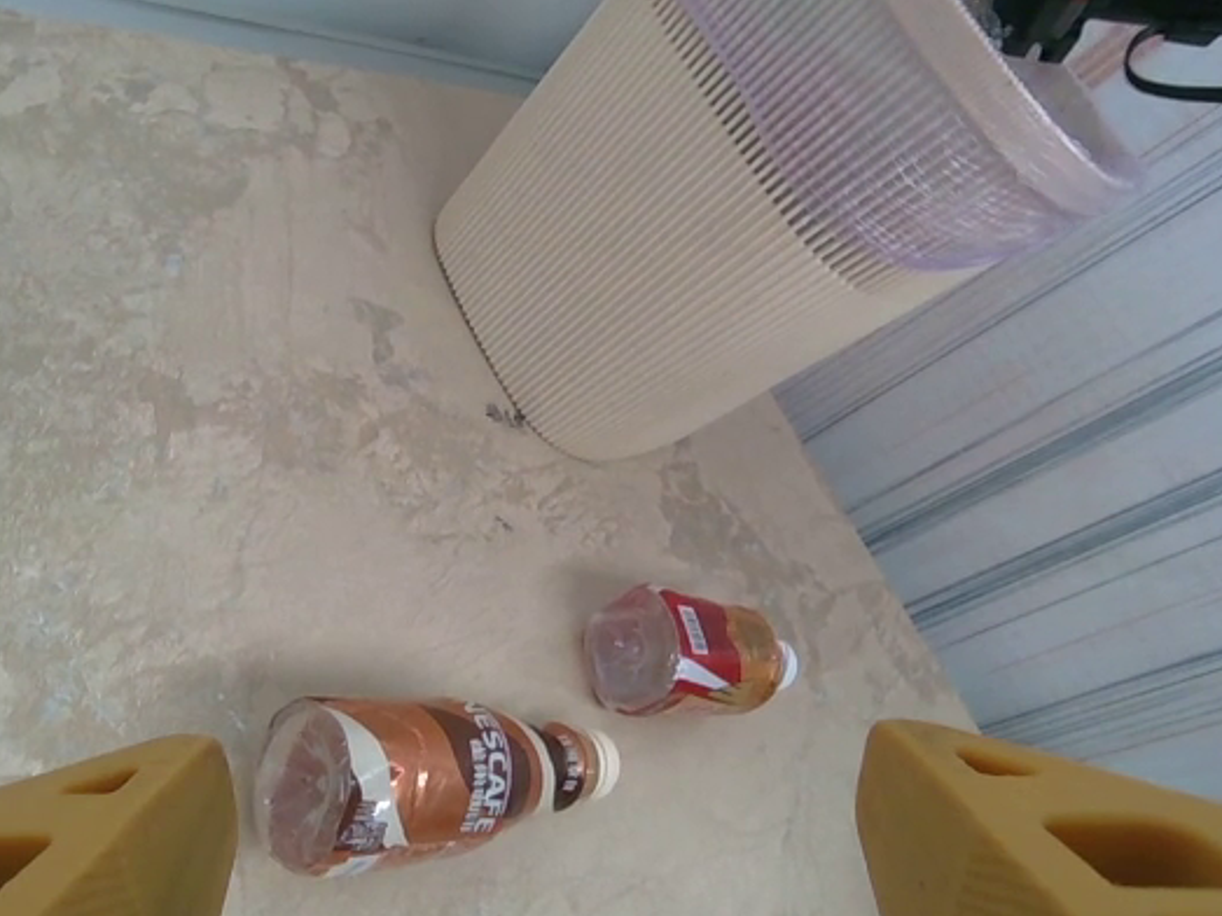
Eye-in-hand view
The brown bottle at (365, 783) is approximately 5.1 centimetres in width.
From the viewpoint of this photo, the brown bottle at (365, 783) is 29.2 centimetres away.
